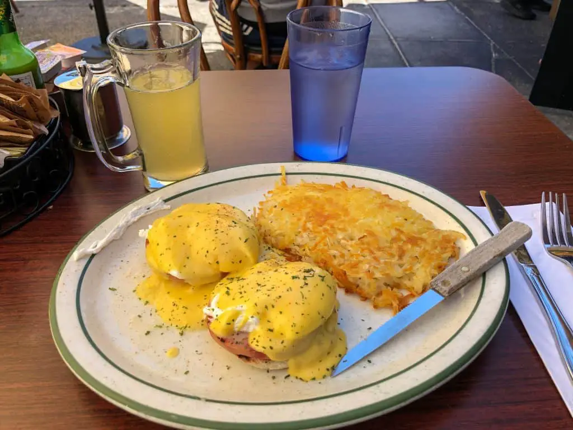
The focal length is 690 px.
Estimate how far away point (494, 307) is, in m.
0.463
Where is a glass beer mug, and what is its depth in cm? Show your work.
Pixel: (152, 100)
Opposite edges: (144, 22), (161, 186)
Size in the image = √((161 − 144)² + (186 − 22)²) = 165 px
Physical size ≈ 14.1 cm
Depth = focal length × physical size ÷ size in the image = 690 × 14.1 ÷ 165 = 59.0 cm
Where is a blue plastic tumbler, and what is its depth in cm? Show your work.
Pixel: (325, 77)
Opposite edges: (319, 160), (329, 7)
Size in the image = √((329 − 319)² + (160 − 7)²) = 153 px
Physical size ≈ 13.9 cm
Depth = focal length × physical size ÷ size in the image = 690 × 13.9 ÷ 153 = 62.7 cm
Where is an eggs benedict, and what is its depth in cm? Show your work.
Pixel: (279, 317)
Opposite edges: (211, 293), (345, 341)
Size in the image = √((345 − 211)² + (341 − 293)²) = 142 px
Physical size ≈ 9.4 cm
Depth = focal length × physical size ÷ size in the image = 690 × 9.4 ÷ 142 = 45.7 cm
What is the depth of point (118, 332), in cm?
48.3
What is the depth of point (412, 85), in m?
0.801
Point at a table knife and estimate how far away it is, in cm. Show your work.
Pixel: (442, 288)
Opposite edges: (332, 374), (526, 224)
Size in the image = √((526 − 332)² + (374 − 224)²) = 245 px
Physical size ≈ 17.4 cm
Depth = focal length × physical size ÷ size in the image = 690 × 17.4 ÷ 245 = 49.0 cm
